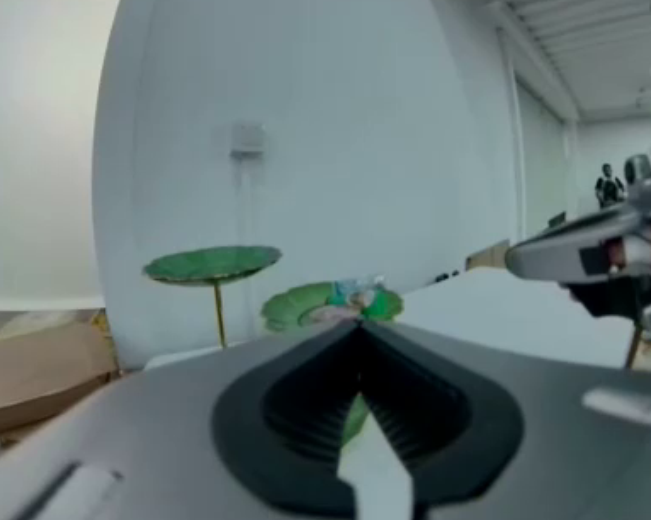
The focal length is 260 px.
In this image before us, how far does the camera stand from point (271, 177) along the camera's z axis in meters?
0.672

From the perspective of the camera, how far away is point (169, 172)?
1.775 feet

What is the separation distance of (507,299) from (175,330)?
907 millimetres

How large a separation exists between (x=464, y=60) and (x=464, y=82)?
16.8cm

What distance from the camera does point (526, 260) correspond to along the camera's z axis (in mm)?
143

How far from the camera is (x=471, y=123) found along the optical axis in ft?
3.711

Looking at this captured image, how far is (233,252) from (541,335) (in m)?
0.664

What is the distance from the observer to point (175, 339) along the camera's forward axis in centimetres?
61.7

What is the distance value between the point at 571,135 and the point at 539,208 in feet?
8.709

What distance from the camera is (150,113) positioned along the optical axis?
18.95 inches

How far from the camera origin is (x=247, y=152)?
0.607m

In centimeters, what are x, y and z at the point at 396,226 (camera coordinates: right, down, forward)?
(26.9, -12.0, 93.8)

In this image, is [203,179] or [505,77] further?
[505,77]

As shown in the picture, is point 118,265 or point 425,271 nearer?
point 118,265

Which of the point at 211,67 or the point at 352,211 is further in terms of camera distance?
the point at 352,211

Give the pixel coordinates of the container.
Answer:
(317, 308)

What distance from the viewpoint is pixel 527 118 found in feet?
6.914

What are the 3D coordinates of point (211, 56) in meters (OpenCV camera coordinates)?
(-0.317, -0.507, 0.509)
